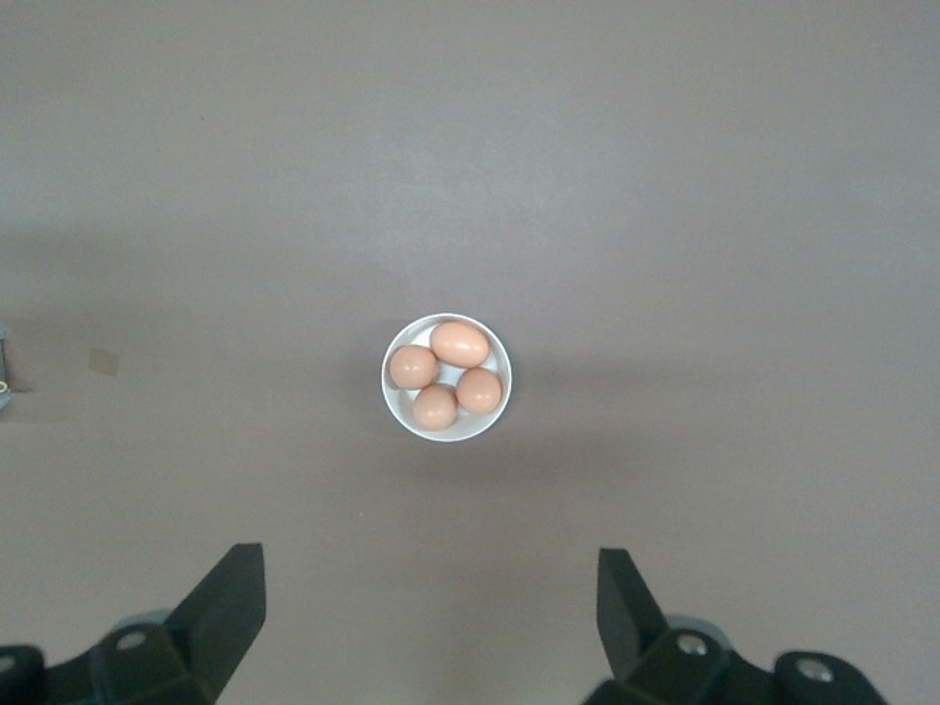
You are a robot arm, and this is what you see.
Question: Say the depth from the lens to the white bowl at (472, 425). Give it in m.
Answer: about 0.534 m

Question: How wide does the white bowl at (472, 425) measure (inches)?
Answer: about 4.7 in

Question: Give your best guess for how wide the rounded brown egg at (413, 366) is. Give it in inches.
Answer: about 1.8 in

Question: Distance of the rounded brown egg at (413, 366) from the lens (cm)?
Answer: about 51.9 cm

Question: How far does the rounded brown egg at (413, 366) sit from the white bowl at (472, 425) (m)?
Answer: about 0.078 m

